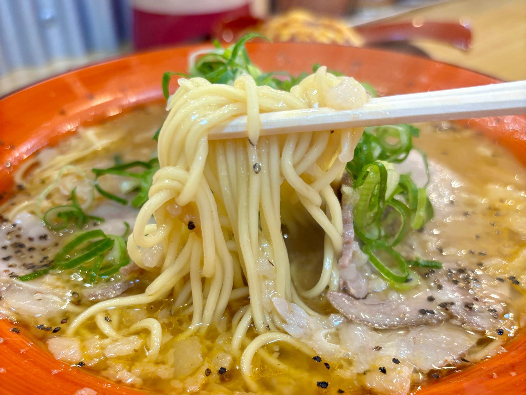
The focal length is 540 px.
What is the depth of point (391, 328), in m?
0.185
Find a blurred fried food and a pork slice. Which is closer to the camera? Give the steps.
Blurred fried food: at (310, 29), depth ≈ 37.1 cm
Pork slice: at (431, 302), depth ≈ 19.2 cm
Comparison: 19.2 < 37.1
Closer to the camera: pork slice
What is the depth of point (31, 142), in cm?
25.2
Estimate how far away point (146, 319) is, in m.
0.184
